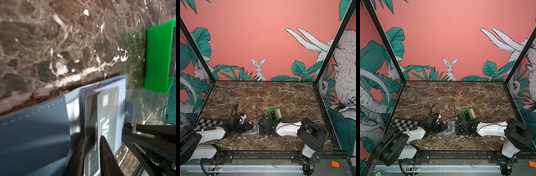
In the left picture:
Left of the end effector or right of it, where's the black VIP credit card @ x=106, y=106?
right

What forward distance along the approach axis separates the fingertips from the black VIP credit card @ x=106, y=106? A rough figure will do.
1 in

